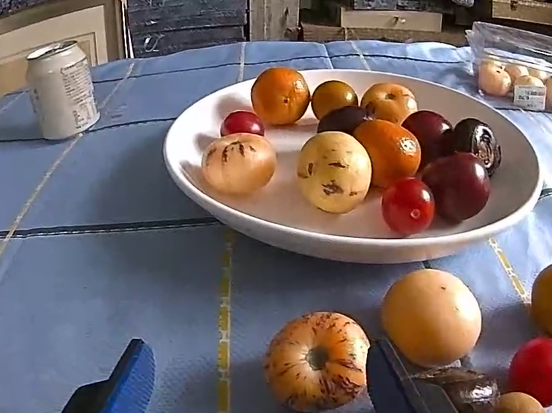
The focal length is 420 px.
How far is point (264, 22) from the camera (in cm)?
121.4
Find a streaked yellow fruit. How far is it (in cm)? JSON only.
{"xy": [317, 362], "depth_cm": 14.4}
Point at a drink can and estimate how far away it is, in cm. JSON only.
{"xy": [62, 90], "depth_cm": 33.7}
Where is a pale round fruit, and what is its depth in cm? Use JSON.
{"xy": [432, 318], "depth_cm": 15.4}
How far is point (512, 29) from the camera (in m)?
0.420
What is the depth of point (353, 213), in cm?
23.6
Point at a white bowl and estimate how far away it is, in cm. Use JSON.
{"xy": [185, 180], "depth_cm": 22.0}
